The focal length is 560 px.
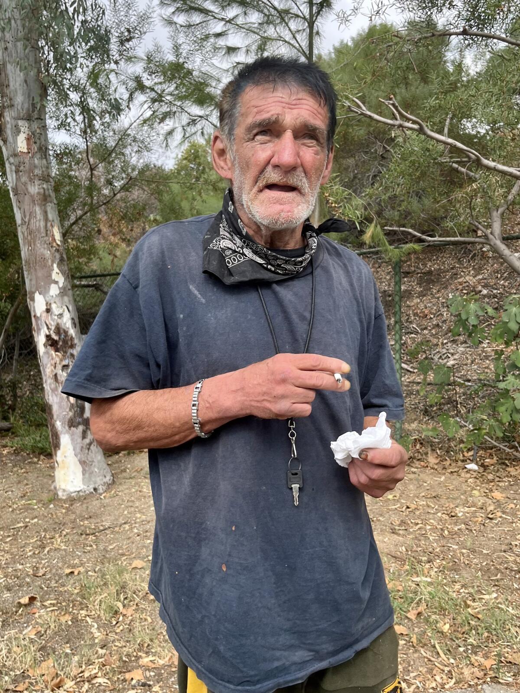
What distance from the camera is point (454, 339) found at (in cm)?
798

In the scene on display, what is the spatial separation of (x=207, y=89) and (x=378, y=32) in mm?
2194

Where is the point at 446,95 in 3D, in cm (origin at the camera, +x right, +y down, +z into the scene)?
(145, -195, 435)

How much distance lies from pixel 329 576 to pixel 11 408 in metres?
7.17

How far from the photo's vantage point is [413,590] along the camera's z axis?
3441mm

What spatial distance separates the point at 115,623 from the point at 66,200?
5357mm

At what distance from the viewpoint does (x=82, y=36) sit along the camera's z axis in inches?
173

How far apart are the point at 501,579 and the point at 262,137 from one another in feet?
10.6

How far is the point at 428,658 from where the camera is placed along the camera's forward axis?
9.59ft

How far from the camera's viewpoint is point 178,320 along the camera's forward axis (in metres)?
1.41

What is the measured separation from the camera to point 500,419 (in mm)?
4980

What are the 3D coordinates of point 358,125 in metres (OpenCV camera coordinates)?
(1.62, -3.65, 9.22)

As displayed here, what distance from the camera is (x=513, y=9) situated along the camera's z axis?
13.1 ft

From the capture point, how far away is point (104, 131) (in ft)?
23.4

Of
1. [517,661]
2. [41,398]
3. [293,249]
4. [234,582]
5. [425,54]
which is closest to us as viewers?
[234,582]

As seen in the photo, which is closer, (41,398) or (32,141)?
(32,141)

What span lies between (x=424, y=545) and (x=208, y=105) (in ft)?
18.5

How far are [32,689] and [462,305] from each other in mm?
4080

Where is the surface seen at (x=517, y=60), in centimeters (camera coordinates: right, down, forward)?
(189, -210, 410)

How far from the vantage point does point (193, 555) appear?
4.48 feet

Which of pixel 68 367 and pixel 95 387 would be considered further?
pixel 68 367

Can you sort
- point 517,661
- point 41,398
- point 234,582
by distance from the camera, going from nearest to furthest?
point 234,582
point 517,661
point 41,398

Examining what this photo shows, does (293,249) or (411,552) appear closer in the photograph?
(293,249)
